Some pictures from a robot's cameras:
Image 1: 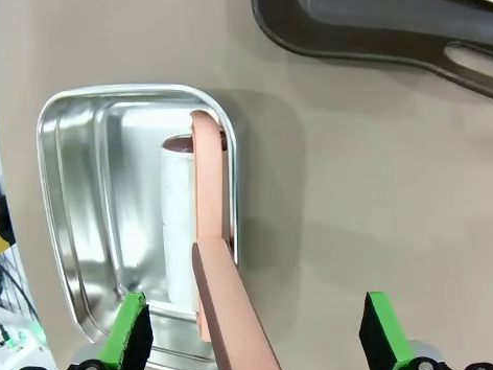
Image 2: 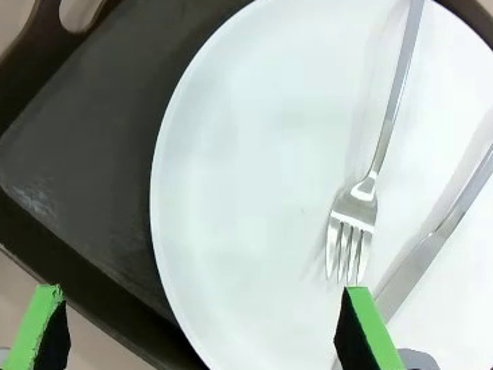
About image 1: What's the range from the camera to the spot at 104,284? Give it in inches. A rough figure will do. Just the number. 11
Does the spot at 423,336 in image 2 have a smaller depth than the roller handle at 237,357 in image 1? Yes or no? No
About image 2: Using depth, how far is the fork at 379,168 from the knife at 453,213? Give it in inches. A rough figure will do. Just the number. 2
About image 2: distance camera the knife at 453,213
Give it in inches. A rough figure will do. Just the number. 11
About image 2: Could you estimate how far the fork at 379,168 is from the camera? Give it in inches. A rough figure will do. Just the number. 11
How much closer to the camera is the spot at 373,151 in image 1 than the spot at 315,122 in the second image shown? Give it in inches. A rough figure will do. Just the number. 2
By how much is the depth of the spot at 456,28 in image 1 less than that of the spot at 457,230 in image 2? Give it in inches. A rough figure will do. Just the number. 4
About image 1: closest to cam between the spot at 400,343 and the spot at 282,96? spot at 400,343
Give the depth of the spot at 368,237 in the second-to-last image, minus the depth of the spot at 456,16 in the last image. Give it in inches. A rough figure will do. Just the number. -2
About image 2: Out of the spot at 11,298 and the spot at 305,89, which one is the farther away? spot at 305,89
